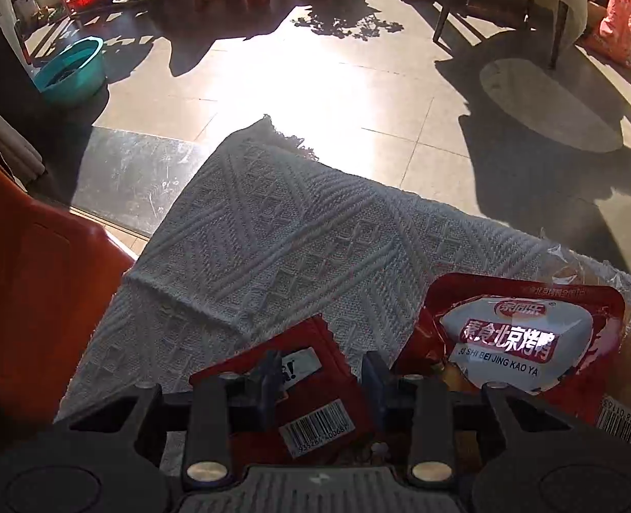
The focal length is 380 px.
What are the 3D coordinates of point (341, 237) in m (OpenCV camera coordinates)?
(0.013, -0.010, 0.200)

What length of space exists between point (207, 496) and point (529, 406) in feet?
0.235

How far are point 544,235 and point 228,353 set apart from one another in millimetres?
837

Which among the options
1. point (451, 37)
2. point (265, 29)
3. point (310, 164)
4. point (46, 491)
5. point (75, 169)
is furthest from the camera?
point (265, 29)

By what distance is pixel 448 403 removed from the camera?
0.078m

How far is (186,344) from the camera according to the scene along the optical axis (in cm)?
18.0

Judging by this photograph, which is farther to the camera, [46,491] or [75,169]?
[75,169]

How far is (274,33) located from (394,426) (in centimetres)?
152.8

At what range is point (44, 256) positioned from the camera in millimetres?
502

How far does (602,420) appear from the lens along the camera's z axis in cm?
9.6

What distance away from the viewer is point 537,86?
3.397 ft

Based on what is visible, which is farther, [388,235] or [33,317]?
[33,317]

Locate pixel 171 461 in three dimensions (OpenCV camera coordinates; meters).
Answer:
(-0.064, 0.090, 0.142)

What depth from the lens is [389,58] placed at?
1.140 meters

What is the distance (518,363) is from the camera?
0.126 metres

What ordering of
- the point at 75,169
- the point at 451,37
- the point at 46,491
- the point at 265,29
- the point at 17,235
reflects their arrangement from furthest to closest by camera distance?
the point at 265,29
the point at 451,37
the point at 75,169
the point at 17,235
the point at 46,491

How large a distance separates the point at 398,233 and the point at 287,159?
8.6 cm

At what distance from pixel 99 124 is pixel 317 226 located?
1.338 metres

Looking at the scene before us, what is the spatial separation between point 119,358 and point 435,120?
1.008 m

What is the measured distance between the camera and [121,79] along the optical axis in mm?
1309

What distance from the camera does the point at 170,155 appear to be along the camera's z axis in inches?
40.46

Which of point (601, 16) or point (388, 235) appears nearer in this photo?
point (388, 235)

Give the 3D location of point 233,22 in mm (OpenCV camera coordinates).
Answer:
(-357, -1012, 1403)
